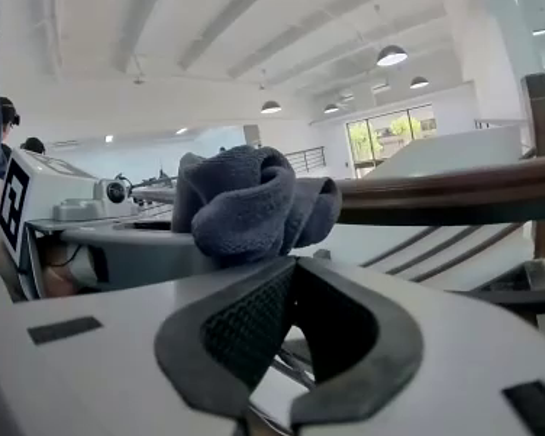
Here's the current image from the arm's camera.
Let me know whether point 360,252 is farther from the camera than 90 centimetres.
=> Yes.
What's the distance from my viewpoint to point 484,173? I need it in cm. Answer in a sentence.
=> It's roughly 20 centimetres from the lens.
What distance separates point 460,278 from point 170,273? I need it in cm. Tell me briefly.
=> Estimated: 212 centimetres.
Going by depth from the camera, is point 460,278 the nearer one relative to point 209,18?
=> Yes.
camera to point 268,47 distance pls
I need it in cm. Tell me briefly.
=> Roughly 387 centimetres.
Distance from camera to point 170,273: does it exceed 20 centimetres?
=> No.
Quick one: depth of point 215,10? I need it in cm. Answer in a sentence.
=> It's roughly 259 centimetres from the lens.
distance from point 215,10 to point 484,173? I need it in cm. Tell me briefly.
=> 429 centimetres or so.
